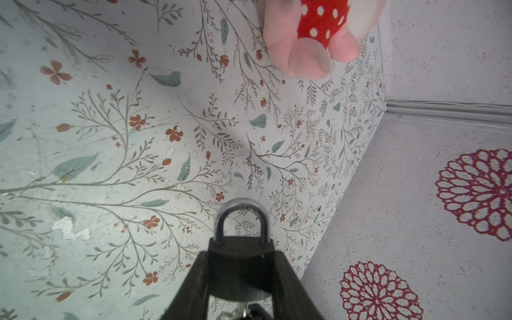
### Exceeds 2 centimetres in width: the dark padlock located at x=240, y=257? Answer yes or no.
Yes.

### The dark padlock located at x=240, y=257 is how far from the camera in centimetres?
Around 8.1 centimetres.

